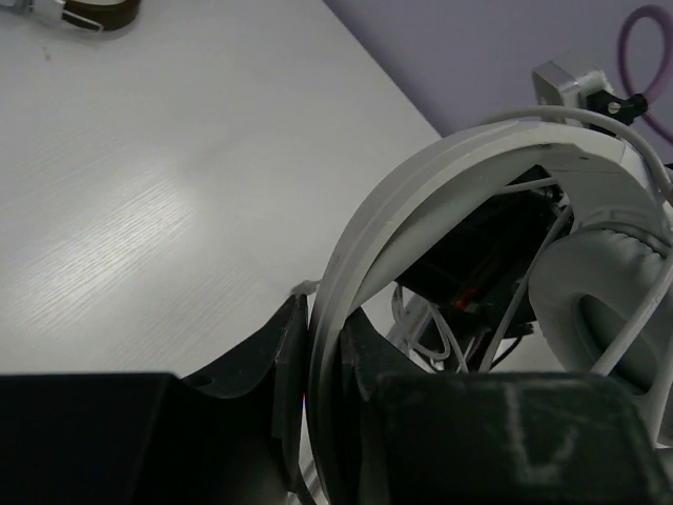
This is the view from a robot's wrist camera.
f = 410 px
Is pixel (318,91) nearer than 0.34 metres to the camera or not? no
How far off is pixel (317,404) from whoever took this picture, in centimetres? about 11.3 centimetres
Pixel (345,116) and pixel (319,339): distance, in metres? about 0.577 metres
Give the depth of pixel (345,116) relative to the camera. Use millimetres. about 636 millimetres
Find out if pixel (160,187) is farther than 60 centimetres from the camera no
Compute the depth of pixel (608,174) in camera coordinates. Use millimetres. about 148 millimetres
